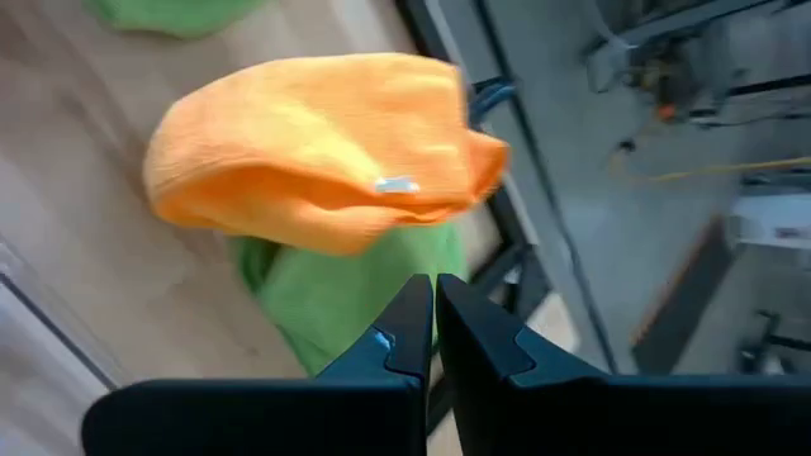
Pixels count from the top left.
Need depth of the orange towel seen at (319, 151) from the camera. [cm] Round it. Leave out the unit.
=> 22
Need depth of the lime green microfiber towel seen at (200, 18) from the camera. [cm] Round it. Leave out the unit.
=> 24
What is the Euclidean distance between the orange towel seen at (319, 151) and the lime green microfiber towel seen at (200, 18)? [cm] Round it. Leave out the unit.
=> 11
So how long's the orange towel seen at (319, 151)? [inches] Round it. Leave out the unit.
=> 8
